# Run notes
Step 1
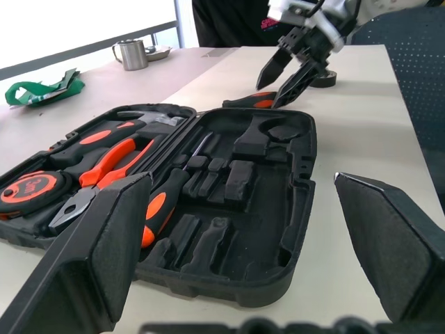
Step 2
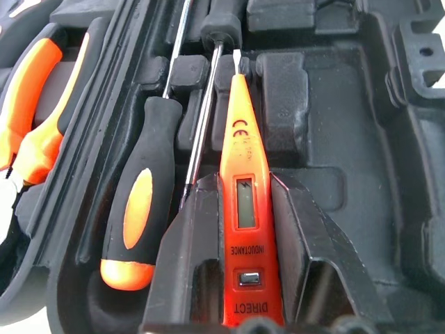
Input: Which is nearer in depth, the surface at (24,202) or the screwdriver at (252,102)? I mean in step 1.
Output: surface at (24,202)
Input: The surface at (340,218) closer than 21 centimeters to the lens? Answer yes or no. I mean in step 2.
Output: Yes.
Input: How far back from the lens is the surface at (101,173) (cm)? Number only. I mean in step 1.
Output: 25.5
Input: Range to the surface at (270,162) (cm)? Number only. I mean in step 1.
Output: 27.3
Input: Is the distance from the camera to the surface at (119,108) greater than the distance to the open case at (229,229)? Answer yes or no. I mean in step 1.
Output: Yes.
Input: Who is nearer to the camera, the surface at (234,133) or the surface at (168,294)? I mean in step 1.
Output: surface at (168,294)
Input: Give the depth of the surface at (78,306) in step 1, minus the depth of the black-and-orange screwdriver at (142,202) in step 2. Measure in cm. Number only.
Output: -4.4
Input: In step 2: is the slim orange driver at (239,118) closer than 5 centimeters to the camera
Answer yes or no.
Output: No.
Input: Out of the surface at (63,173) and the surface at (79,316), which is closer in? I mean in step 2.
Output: surface at (79,316)
